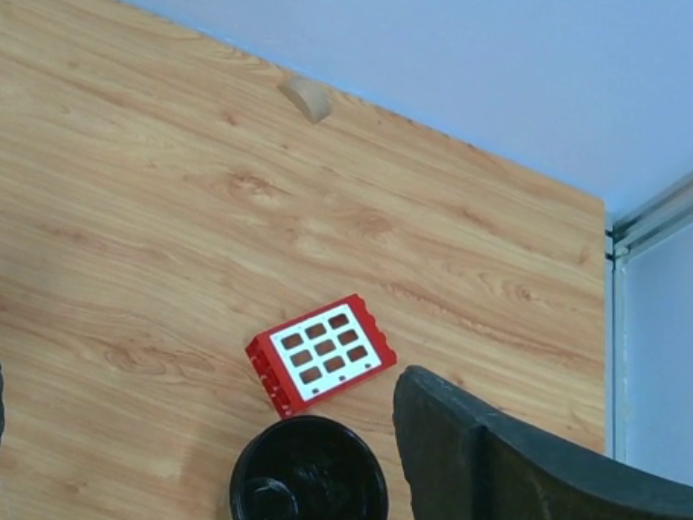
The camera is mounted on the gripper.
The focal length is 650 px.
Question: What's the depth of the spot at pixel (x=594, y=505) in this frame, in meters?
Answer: Depth: 0.072 m.

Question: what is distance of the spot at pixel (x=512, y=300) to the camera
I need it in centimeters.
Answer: That's 63.6 cm.

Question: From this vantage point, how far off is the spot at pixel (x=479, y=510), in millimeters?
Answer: It's about 101 mm away.

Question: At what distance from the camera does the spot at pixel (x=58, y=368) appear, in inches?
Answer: It's roughly 17.2 in from the lens.

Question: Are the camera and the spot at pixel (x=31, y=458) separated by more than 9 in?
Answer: yes

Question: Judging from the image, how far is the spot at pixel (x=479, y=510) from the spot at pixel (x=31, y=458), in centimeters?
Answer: 39.1 cm

